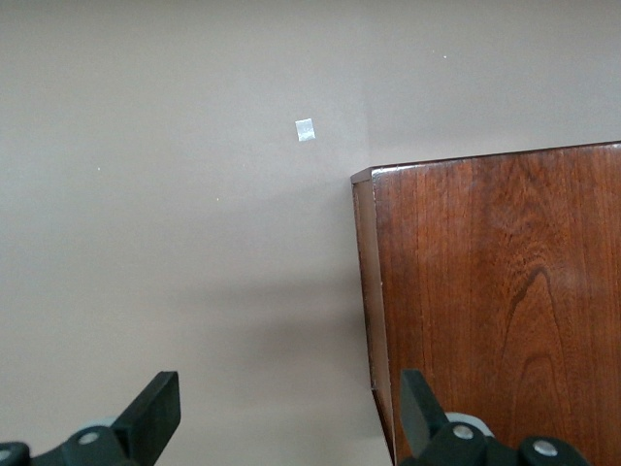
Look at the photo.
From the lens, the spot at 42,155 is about 21.8 in away.
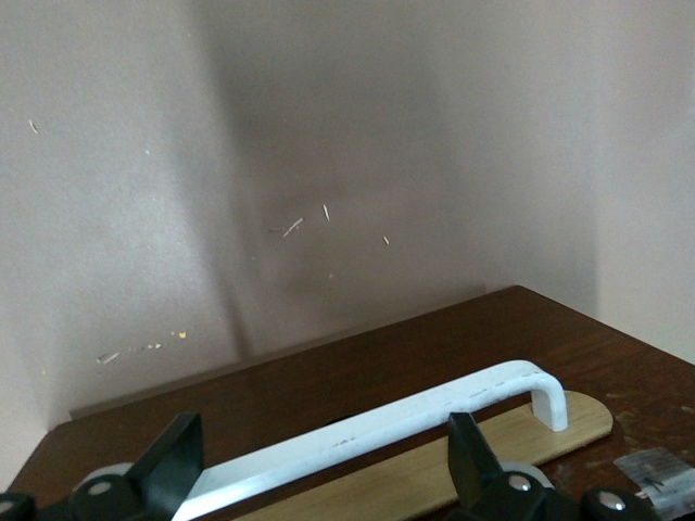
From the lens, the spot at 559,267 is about 13.6 in away.
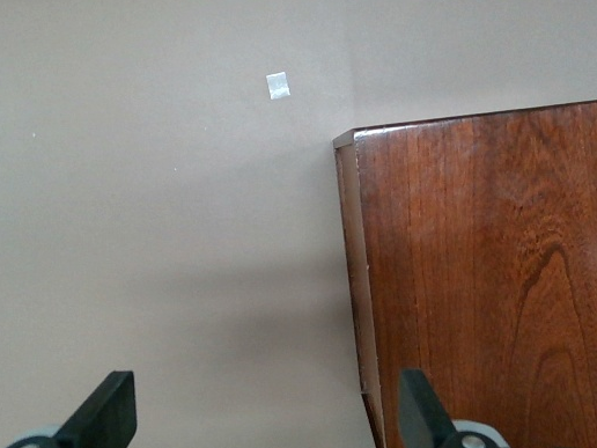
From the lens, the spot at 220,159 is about 22.0 in away.
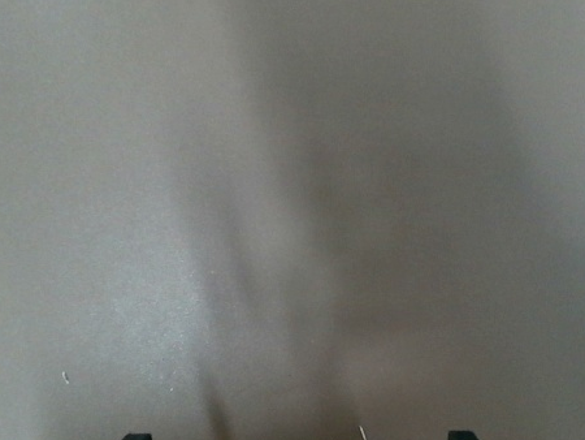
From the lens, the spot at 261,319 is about 11.1 in away.
